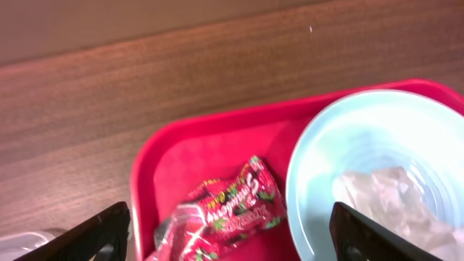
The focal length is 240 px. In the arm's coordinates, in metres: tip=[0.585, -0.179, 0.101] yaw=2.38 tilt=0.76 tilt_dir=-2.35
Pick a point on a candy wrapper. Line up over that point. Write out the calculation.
Candy wrapper: at (220, 210)
Where the gripper would land: (229, 210)
Offset right in the picture ~ -0.006 m
Offset up in the picture ~ -0.001 m
Picture right, in the arm's axes = (cos(yaw), sin(yaw)) = (cos(2.38), sin(2.38)) = (-0.724, 0.690)
Picture up, in the arm's axes = (-sin(yaw), cos(yaw)) = (-0.690, -0.724)
Move = offset right * picture right + offset up * picture up = -0.006 * (-0.724, 0.690) + (-0.001) * (-0.690, -0.724) = (0.005, -0.003) m
New position = tip + move = (0.585, -0.179) + (0.005, -0.003) = (0.590, -0.182) m
Length of the move = sqrt(0.005**2 + (-0.003)**2) = 0.006 m
Lined up before the move (within 0.02 m)? 0.006 < 0.02, so yes
